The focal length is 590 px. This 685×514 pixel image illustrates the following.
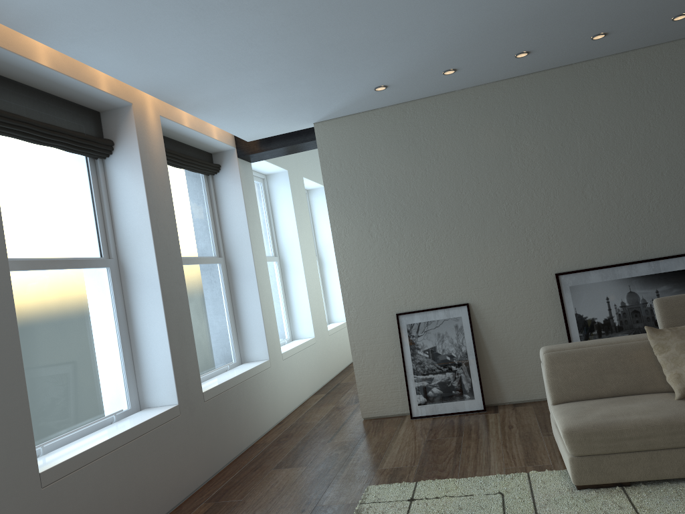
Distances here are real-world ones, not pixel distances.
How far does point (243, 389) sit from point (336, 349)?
3.57 metres

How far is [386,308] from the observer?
5.81m

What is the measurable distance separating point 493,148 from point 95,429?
13.4 ft

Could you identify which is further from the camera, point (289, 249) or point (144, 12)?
point (289, 249)

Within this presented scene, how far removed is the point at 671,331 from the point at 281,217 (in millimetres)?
5435

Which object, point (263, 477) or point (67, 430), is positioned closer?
point (67, 430)

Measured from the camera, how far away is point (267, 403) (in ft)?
20.1

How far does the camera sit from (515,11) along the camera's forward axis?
3.99m

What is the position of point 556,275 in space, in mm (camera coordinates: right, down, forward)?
(1952, 168, 5419)

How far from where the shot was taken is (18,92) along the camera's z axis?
3794 millimetres

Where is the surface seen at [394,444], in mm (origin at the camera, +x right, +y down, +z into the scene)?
(425, 1538, 4862)

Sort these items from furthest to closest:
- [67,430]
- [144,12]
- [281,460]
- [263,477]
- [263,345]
[263,345], [281,460], [263,477], [67,430], [144,12]

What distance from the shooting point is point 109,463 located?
3.61 meters

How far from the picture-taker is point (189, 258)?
572cm

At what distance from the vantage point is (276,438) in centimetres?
571

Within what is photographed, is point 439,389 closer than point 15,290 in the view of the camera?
No

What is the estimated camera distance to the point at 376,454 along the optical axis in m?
4.67

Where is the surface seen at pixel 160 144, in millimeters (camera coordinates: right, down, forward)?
(-1493, -921, 4878)

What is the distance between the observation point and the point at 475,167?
18.4ft

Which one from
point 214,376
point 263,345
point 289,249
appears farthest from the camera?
point 289,249

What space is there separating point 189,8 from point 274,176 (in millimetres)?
5021

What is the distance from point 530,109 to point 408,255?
177 centimetres

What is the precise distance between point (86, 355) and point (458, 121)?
12.5ft
